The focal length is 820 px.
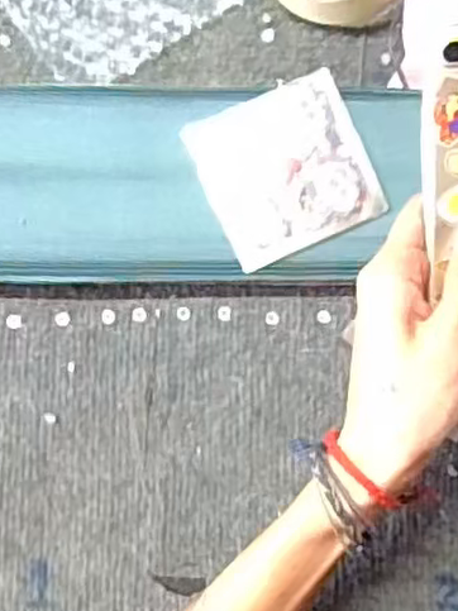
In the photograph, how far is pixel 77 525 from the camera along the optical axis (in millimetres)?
407

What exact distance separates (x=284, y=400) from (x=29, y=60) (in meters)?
0.225

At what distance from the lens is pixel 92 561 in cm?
40.3

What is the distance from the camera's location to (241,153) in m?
0.399

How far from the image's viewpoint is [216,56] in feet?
1.433

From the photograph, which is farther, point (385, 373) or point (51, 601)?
point (51, 601)

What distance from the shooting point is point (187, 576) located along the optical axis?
398 mm

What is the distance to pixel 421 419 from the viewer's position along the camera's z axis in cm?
30.9

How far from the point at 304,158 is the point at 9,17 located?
179 millimetres

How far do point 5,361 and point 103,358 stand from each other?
5.0 cm

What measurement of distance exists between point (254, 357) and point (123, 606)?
13.7 centimetres

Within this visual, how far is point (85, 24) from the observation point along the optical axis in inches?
17.40

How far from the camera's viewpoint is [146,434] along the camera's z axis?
16.17 inches

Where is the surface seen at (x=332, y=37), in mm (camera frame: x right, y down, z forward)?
(55, -141, 432)

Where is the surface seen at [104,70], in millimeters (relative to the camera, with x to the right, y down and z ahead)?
(-65, -123, 438)

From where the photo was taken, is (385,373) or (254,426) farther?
(254,426)

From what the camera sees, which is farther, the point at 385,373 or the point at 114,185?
the point at 114,185

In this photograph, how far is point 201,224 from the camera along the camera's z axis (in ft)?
1.319

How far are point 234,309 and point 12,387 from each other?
12.0cm

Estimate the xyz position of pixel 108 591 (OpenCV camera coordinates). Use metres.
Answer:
(-0.059, 0.140, 0.400)

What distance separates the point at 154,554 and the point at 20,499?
7.3 cm
